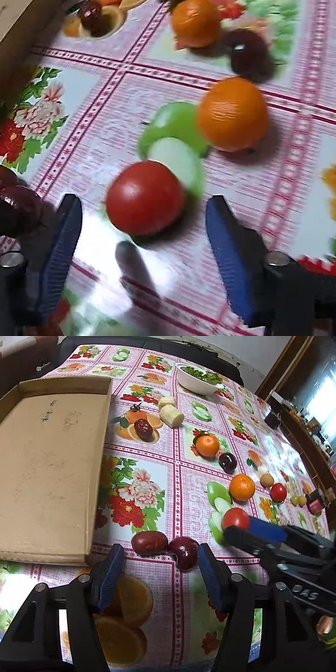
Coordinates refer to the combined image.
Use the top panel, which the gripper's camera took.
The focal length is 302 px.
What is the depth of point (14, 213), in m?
0.14
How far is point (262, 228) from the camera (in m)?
0.12
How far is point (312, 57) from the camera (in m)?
0.17
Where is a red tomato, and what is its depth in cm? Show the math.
Location: (144, 197)
Edges: (117, 227), (171, 172)
Span in the image = √((171 - 117)² + (227 - 172)²) = 77 px
Actual span ≈ 3.4 cm
Distance from the camera = focal length · actual span / span in the image = 302 · 3.4 / 77 = 13.3 cm
